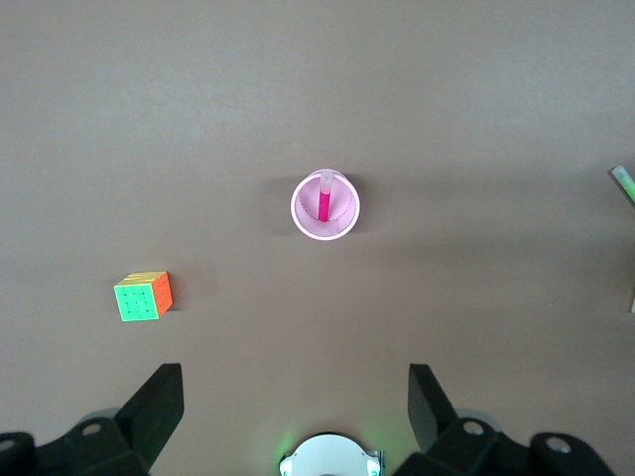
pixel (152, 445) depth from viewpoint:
12.5 centimeters
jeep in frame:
no
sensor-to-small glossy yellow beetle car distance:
not found
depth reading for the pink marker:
55.4 centimeters
